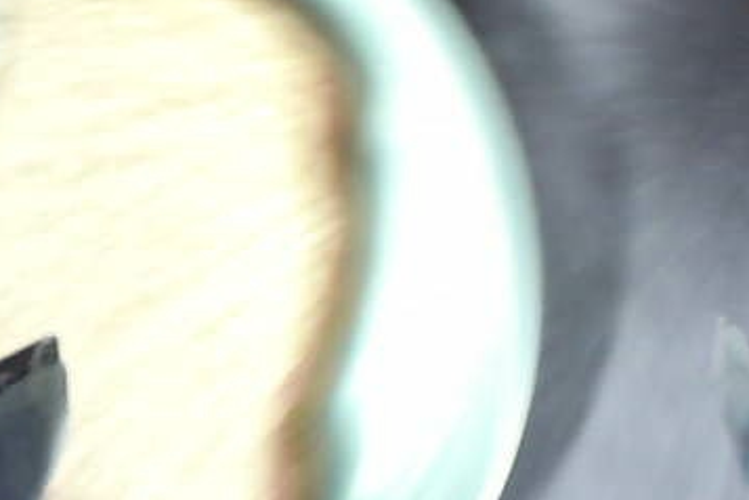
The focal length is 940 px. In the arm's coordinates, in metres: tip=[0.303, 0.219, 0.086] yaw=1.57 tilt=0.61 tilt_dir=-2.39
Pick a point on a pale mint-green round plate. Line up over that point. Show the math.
Pale mint-green round plate: pixel (433, 391)
Where the gripper would land: (551, 323)
Error right in the picture ≈ -0.028 m
Error up in the picture ≈ -0.017 m
Picture right, in the arm's axes = (cos(yaw), sin(yaw)) = (cos(1.57), sin(1.57)) = (0.001, 1.000)
Picture up, in the arm's axes = (-sin(yaw), cos(yaw)) = (-1.000, 0.001)
Move = error right × picture right + error up × picture up = -0.028 × (0.001, 1.000) + (-0.017) × (-1.000, 0.001) = (0.017, -0.028) m
New position = tip + move = (0.303, 0.219) + (0.017, -0.028) = (0.320, 0.191) m
Distance to move = √(0.017² + (-0.028)²) = 0.033 m
Lined up already (within 0.02 m)? 0.033 ≥ 0.02, so no
